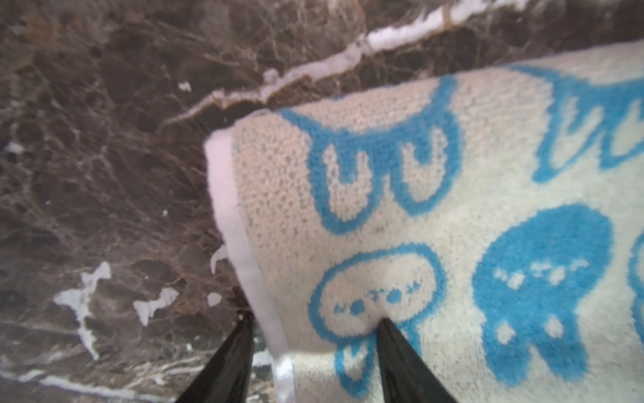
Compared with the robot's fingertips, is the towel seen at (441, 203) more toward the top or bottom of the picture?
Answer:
Top
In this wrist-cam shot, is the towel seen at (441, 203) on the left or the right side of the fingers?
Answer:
Right
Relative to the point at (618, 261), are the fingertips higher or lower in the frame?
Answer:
Lower
